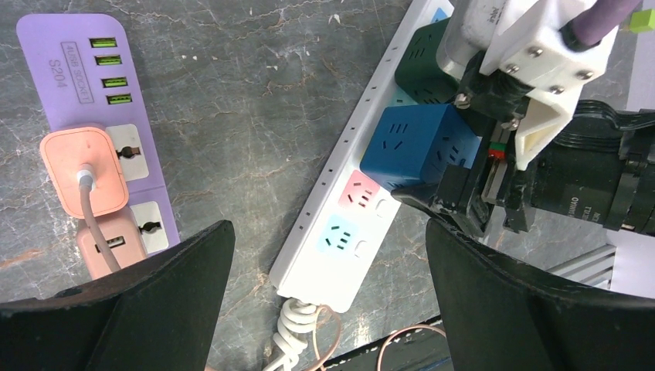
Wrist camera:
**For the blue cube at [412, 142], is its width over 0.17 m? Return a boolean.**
False

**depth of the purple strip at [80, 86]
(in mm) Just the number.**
185

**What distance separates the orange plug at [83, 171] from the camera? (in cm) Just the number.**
15.2

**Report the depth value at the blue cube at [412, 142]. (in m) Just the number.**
0.235

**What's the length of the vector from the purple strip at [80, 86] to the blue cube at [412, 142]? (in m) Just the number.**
0.205

